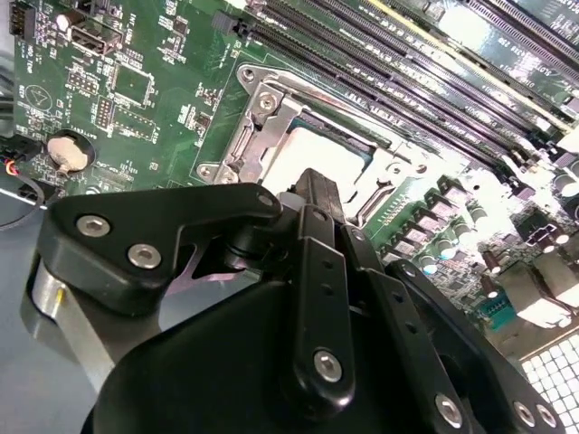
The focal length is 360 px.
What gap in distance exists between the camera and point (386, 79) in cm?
15.2

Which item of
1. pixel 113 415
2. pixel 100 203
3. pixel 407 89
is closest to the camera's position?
pixel 113 415

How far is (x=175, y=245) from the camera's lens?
8.1 cm

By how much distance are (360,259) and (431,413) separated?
55 millimetres

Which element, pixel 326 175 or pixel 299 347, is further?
pixel 326 175

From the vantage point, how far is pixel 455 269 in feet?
0.726

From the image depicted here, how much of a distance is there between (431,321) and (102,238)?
9.4cm

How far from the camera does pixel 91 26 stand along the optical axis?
0.143 meters

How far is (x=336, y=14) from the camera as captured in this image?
13.7 cm

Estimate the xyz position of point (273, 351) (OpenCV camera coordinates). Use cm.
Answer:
(-0.3, 2.8, 7.2)

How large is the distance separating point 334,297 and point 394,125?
0.109 meters

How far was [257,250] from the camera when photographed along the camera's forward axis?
112 mm

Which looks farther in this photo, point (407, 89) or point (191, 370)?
point (407, 89)

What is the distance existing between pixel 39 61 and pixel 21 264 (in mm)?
98

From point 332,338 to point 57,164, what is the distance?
7.36 inches

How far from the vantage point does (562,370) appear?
0.192m

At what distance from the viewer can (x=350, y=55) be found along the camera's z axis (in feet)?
0.481

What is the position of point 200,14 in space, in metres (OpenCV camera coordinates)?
(-0.036, -0.081, 0.144)

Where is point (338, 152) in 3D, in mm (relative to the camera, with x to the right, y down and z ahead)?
(24, -29, 169)

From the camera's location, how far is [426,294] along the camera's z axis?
0.114m

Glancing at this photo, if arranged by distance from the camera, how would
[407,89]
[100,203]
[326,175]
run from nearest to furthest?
1. [100,203]
2. [407,89]
3. [326,175]

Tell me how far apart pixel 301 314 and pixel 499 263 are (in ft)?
0.604

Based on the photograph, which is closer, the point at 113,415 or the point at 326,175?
the point at 113,415
